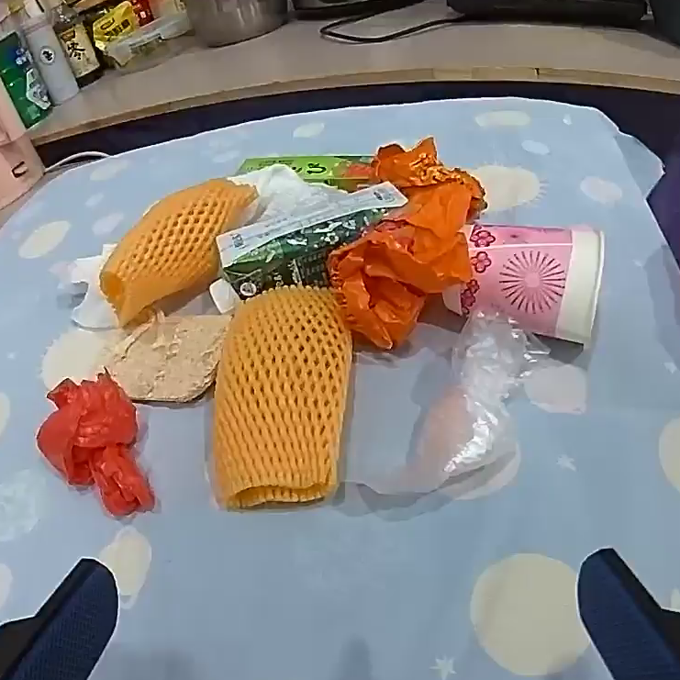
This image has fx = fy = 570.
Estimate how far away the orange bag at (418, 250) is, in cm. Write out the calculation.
Actual span ≈ 5.6 cm
Edges: (368, 229), (472, 273)
Apparent span = √((472 − 368)² + (273 − 229)²) = 113 px
Depth = focal length × actual span ÷ apparent span = 570 × 5.6 ÷ 113 = 28.2 cm
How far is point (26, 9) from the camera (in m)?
0.853
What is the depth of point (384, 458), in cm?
26.9
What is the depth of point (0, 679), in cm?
6.5
